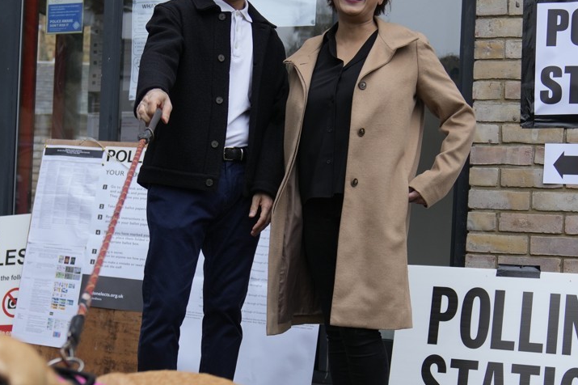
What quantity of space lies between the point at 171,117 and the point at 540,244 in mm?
2085

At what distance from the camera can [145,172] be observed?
11.4 feet

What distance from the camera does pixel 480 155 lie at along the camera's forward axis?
455 cm

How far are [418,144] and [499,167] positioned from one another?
0.90 meters

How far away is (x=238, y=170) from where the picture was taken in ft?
11.8

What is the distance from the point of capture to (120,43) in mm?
5452

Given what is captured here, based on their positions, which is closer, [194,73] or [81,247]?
[194,73]

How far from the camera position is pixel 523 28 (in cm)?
453

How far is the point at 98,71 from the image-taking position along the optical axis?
18.4 feet

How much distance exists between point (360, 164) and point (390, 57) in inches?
19.2

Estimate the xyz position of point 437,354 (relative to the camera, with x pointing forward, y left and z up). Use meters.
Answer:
(4.26, -0.74, -0.80)

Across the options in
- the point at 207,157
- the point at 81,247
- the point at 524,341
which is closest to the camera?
the point at 207,157

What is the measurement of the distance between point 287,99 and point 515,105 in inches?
54.5

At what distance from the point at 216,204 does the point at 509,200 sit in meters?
1.75

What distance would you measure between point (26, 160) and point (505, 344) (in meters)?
3.36

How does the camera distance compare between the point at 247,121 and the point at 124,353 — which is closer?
the point at 247,121

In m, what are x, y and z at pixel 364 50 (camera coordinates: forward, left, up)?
(3.76, -0.33, 0.61)

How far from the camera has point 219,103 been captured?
139 inches

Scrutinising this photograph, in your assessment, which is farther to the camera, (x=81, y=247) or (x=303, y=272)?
(x=81, y=247)

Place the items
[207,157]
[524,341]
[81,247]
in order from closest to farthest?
1. [207,157]
2. [524,341]
3. [81,247]

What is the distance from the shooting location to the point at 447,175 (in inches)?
145

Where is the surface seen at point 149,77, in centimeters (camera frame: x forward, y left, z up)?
(325, 53, 43)

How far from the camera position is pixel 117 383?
6.91ft
